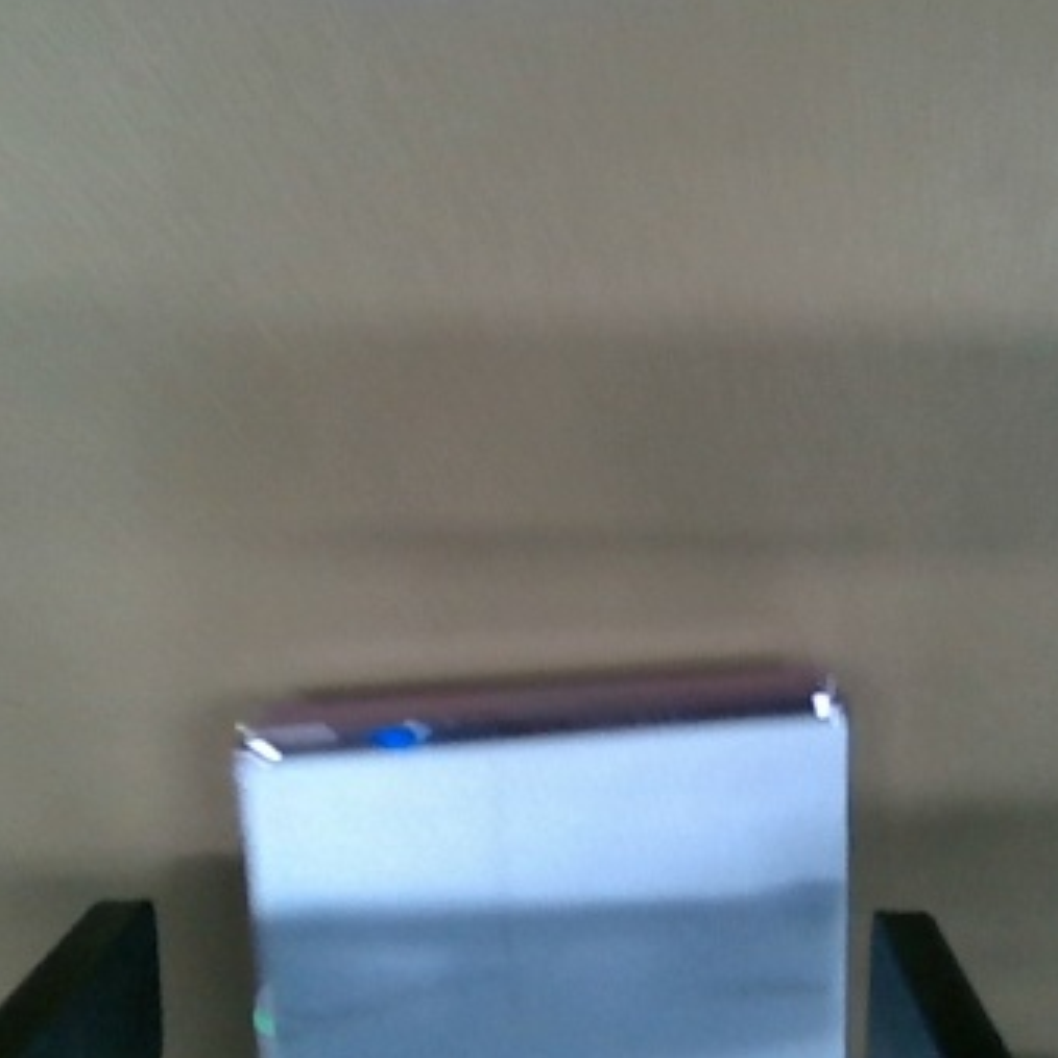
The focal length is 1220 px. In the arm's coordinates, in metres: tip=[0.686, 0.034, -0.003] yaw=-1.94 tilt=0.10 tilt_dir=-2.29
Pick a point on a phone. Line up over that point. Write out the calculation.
Phone: pixel (539, 968)
Where the gripper would land: (525, 940)
Gap right in the picture ≈ 0.001 m
Gap up in the picture ≈ -0.001 m
Picture right, in the arm's axes = (cos(yaw), sin(yaw)) = (cos(-1.94), sin(-1.94)) = (-0.361, -0.933)
Picture up, in the arm's axes = (-sin(yaw), cos(yaw)) = (0.933, -0.361)
Move = gap right × picture right + gap up × picture up = 0.001 × (-0.361, -0.933) + (-0.001) × (0.933, -0.361) = (-0.001, -0.001) m
Target = tip + move = (0.686, 0.034) + (-0.001, -0.001) = (0.685, 0.033) m
Distance to move = √((-0.001)² + (-0.001)²) = 0.001 m
Lined up before moving (within 0.02 m)? 0.001 < 0.02, so yes
